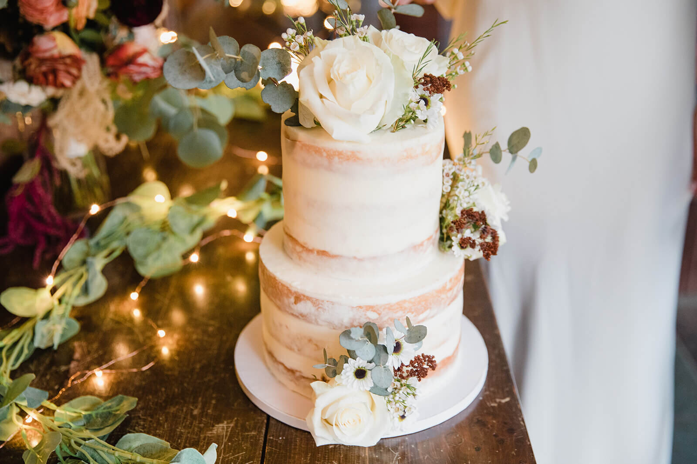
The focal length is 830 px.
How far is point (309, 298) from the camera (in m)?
0.79
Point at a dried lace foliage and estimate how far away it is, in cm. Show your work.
Pixel: (86, 118)
Edge pixels: (76, 175), (96, 54)
Size in pixels = √((96 - 76)² + (175 - 54)²) = 123 px
Actual size ≈ 16.2 cm
Distance = focal length · actual size / size in pixels = 830 · 16.2 / 123 = 109.3 cm
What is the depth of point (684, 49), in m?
0.95
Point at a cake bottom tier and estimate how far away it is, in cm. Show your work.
Pixel: (348, 305)
Edge pixels: (262, 314), (461, 307)
Size in pixels = √((461 - 262)² + (314 - 307)²) = 199 px
Actual size ≈ 19.4 cm
Distance = focal length · actual size / size in pixels = 830 · 19.4 / 199 = 80.9 cm
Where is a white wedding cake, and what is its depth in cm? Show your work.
Pixel: (357, 248)
Edge pixels: (309, 396), (389, 133)
Size in pixels = √((389 - 309)² + (396 - 133)²) = 275 px
Actual size ≈ 26.1 cm
Distance = focal length · actual size / size in pixels = 830 · 26.1 / 275 = 78.8 cm
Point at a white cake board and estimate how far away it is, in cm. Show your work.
Pixel: (299, 405)
Edge pixels: (237, 378), (484, 382)
Size in pixels = √((484 - 237)² + (382 - 378)²) = 247 px
Actual size ≈ 25.5 cm
Distance = focal length · actual size / size in pixels = 830 · 25.5 / 247 = 85.7 cm
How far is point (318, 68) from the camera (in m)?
0.71
